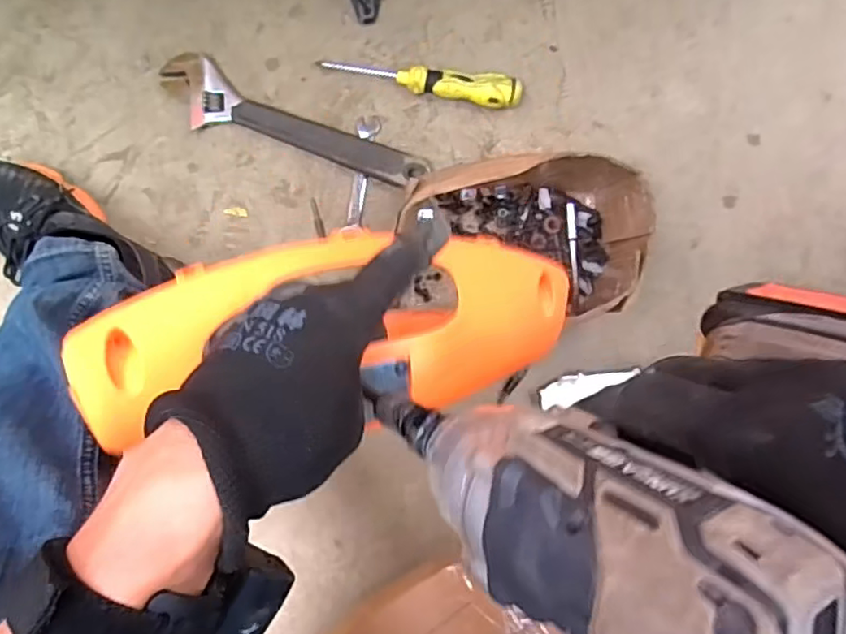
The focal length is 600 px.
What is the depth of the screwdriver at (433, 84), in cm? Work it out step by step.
Edge pixels: (320, 67), (523, 85)
True size across the line of sight ~ 20.2 cm
Apparent size = sqrt((523 - 320)**2 + (85 - 67)**2) = 204 px
Depth = focal length * true size / apparent size = 600 * 20.2 / 204 = 59.4 cm
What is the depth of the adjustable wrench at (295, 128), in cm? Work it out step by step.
Edge pixels: (160, 69), (407, 186)
True size across the line of sight ~ 28.0 cm
Apparent size = sqrt((407 - 160)**2 + (186 - 69)**2) = 273 px
Depth = focal length * true size / apparent size = 600 * 28.0 / 273 = 61.5 cm
